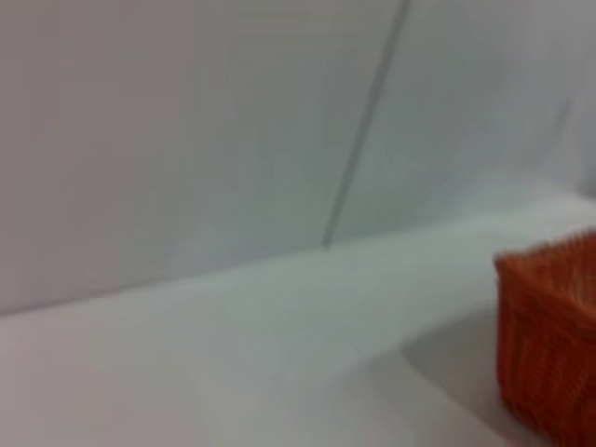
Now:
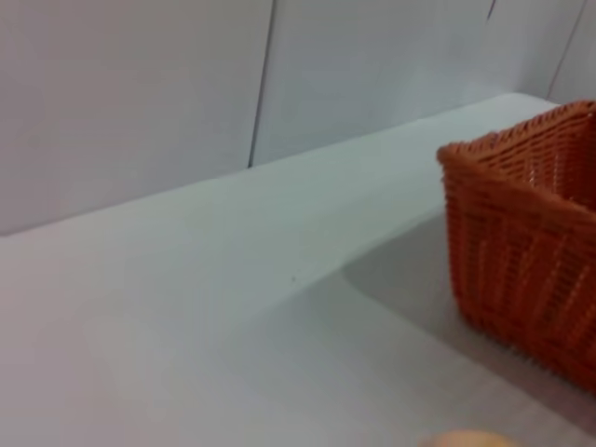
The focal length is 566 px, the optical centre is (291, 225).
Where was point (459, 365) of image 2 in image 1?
[496, 445]
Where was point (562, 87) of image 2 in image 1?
out of view
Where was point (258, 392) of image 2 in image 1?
out of view
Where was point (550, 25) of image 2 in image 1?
out of view
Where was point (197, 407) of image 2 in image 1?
out of view
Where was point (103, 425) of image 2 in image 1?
out of view
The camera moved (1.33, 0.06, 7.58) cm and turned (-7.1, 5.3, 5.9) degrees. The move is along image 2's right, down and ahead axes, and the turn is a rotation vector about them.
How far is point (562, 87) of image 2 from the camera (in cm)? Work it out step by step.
In image 1: out of view, so can't triangulate
Depth ≈ 106.2 cm
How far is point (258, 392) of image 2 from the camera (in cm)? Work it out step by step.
In image 1: out of view, so can't triangulate
Depth ≈ 34.2 cm
